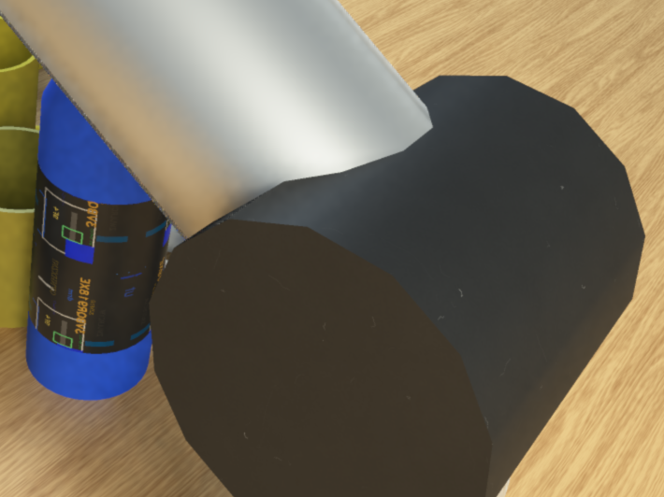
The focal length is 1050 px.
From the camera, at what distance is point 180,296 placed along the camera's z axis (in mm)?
283

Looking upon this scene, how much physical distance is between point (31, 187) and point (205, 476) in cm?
23.4

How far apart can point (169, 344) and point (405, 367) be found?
7.7cm

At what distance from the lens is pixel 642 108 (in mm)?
1100

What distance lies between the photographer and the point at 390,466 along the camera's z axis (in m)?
0.27

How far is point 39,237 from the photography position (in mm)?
572

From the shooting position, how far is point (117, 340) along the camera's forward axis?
0.60m

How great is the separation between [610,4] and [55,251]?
94.5cm

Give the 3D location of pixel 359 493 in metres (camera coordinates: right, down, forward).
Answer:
(0.007, 0.065, 0.278)

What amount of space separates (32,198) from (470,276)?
508 millimetres

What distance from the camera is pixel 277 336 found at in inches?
10.58

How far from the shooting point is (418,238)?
0.828 ft

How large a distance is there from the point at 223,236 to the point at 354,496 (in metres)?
0.08

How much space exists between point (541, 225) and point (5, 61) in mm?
582

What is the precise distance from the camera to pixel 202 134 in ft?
0.92

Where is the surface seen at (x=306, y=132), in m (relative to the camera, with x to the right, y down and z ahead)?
(-0.007, -0.031, 0.277)

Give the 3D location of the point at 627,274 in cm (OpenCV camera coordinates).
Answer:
(9.0, 0.8, 32.2)

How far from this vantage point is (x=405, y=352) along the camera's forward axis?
0.25m
